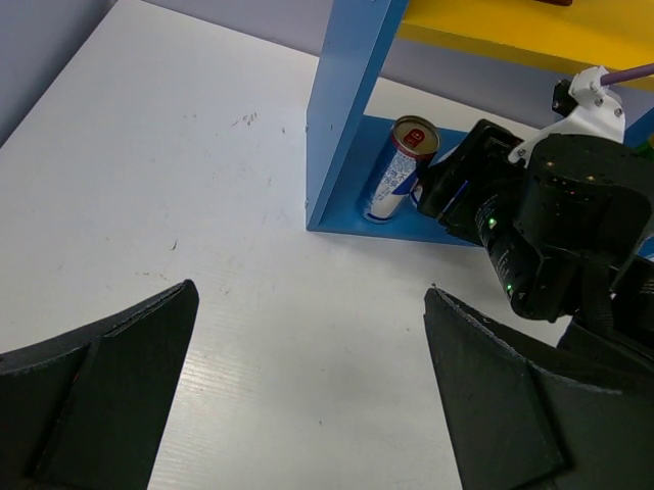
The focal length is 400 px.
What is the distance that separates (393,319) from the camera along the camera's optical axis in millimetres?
460

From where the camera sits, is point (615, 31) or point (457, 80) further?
point (457, 80)

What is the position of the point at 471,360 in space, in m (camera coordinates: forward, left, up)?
(0.102, -0.038, -0.029)

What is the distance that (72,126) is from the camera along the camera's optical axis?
48.0 cm

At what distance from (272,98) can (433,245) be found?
30.9cm

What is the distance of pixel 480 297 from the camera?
0.500 meters

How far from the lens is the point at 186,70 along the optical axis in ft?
1.844

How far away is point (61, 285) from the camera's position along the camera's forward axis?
15.54 inches

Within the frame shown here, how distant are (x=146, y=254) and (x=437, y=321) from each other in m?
0.375

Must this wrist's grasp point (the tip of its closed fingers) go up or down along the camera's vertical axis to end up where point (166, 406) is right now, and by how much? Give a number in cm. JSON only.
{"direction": "down", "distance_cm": 3.2}

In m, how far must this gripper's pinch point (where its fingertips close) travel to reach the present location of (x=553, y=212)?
0.163

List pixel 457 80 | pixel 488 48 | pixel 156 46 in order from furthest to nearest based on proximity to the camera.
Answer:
pixel 457 80, pixel 156 46, pixel 488 48

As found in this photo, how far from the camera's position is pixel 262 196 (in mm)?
495

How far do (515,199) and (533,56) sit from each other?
0.102m

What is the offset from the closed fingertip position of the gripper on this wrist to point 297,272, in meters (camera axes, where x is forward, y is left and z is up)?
(0.310, 0.026, -0.010)

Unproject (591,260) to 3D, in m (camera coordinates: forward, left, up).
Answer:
(0.234, -0.157, -0.008)

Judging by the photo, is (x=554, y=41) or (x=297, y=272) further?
(x=297, y=272)

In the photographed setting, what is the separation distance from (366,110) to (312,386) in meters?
0.409

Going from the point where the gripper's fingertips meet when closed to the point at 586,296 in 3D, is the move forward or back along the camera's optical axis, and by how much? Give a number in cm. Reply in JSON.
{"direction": "forward", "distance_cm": 8.6}

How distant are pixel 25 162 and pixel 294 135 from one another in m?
0.320

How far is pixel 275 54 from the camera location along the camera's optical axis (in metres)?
0.618

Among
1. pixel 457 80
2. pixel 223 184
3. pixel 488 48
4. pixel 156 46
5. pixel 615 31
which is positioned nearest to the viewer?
pixel 488 48

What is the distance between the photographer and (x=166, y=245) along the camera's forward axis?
438 mm

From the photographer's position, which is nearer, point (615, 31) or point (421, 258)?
point (615, 31)

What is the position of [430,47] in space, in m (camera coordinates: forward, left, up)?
(0.602, -0.159, 0.304)

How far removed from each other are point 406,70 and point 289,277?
0.406 m

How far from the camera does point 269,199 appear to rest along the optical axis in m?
0.495
